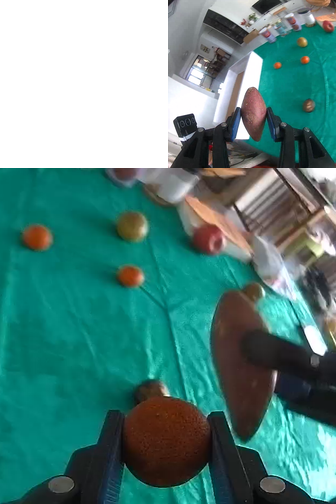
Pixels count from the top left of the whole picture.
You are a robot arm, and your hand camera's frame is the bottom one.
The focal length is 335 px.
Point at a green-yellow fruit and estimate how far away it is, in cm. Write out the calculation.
Position in the image: (133, 226)
Edges: (115, 227), (149, 227)
Size in pixels = 149 − 115 = 34 px
Physical size ≈ 5.3 cm
Distance from the camera = focal length × physical size ÷ size in pixels = 335 × 5.3 ÷ 34 = 52.2 cm
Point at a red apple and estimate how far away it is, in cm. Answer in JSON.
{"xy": [210, 238], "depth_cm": 65.0}
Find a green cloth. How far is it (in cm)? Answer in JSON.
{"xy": [60, 327], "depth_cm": 36.3}
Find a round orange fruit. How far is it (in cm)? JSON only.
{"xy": [167, 442], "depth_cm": 10.4}
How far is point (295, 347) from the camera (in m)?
0.180
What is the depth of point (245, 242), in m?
0.829
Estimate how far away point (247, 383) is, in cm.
19.7
